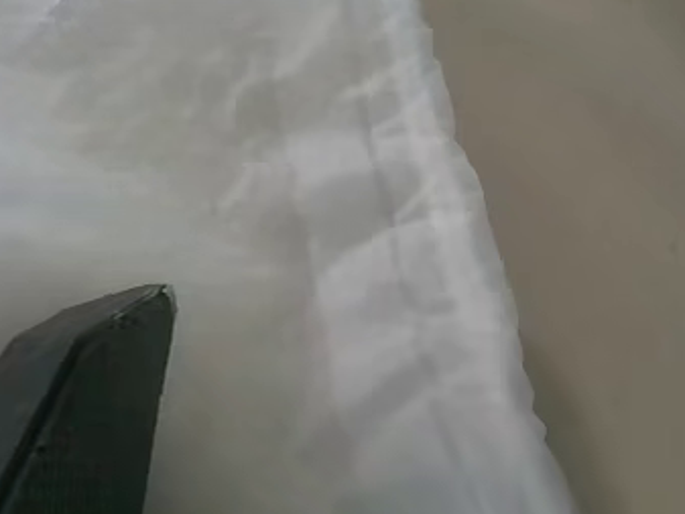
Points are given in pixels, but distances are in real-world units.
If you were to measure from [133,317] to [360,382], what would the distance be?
0.036m

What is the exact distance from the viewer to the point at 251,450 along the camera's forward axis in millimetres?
100

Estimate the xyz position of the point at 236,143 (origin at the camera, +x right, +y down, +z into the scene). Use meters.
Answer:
(-0.016, -0.018, 0.129)

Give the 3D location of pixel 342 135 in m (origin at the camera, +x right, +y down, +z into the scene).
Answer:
(0.000, -0.021, 0.138)

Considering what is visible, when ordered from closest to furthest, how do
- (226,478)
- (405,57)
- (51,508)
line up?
(51,508), (226,478), (405,57)

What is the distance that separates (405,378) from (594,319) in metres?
0.040

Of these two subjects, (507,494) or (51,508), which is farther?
(507,494)

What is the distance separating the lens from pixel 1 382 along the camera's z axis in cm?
7.1

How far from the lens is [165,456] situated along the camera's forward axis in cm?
9.5

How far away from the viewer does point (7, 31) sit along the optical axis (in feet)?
0.396

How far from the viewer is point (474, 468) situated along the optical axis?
4.07 inches

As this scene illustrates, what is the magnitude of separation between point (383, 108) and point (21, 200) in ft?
0.220

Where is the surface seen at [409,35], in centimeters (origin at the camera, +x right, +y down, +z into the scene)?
(1.4, -4.5, 16.6)

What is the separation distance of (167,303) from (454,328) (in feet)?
0.142

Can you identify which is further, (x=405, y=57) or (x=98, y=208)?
(x=405, y=57)

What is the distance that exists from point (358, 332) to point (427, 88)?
0.061m

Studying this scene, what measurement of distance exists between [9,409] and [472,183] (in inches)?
3.65

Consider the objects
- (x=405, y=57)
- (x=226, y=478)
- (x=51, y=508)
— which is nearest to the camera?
(x=51, y=508)

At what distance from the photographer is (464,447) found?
105mm

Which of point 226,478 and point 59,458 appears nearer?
point 59,458

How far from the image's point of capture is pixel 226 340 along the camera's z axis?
10.8 cm

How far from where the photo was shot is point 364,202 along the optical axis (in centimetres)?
13.0

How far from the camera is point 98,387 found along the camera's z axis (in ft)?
0.249
